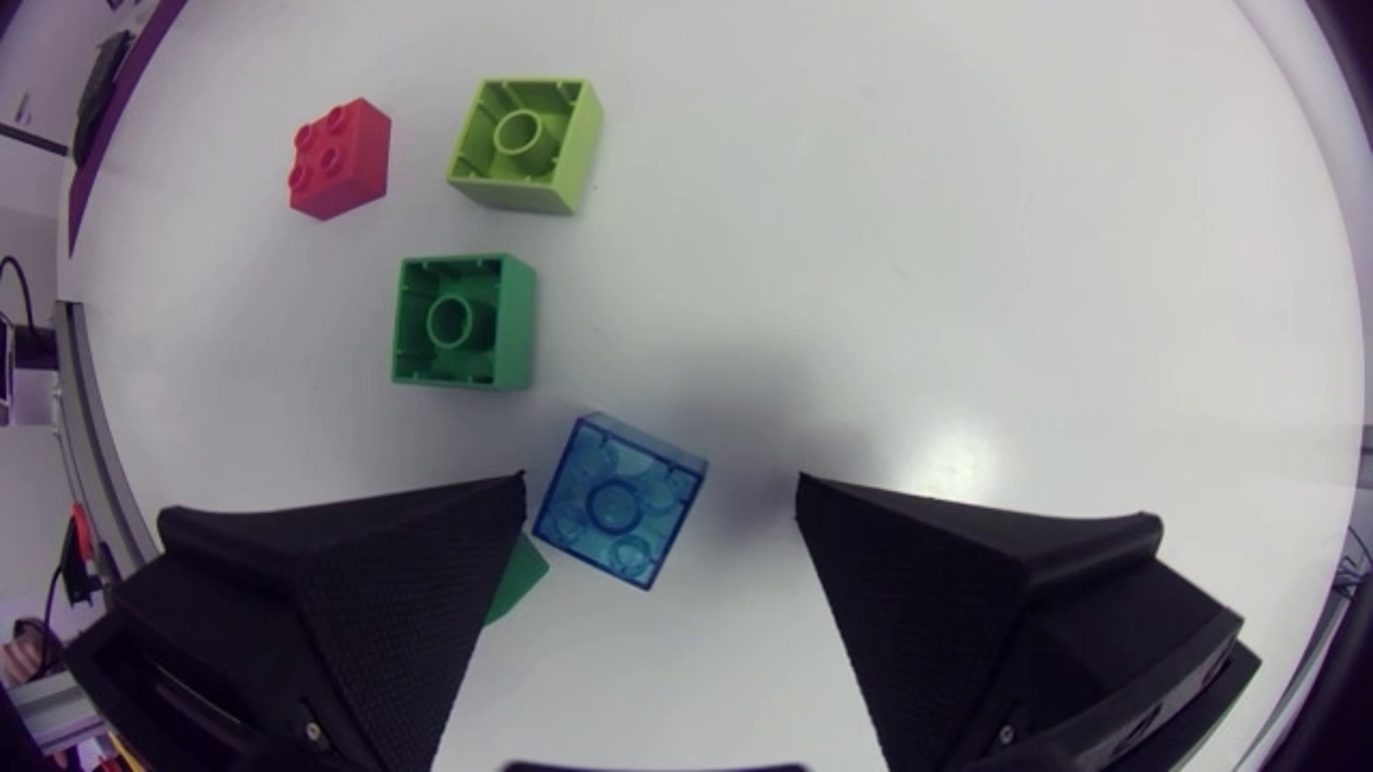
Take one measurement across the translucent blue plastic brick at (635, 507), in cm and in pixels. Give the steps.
Real size ≈ 3.2 cm
Opposite edges: (554, 471), (681, 528)
Apparent size = √((681 − 554)² + (528 − 471)²) = 139 px
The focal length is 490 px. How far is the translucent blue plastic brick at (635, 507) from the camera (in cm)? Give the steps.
Distance from the camera = focal length × real size ÷ apparent size = 490 × 3.2 ÷ 139 = 11.3 cm
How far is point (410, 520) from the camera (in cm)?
6.1
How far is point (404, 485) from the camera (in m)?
0.131
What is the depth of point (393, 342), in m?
0.108
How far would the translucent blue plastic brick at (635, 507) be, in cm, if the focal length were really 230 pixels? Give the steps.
Distance from the camera = focal length × real size ÷ apparent size = 230 × 3.2 ÷ 139 = 5.3 cm
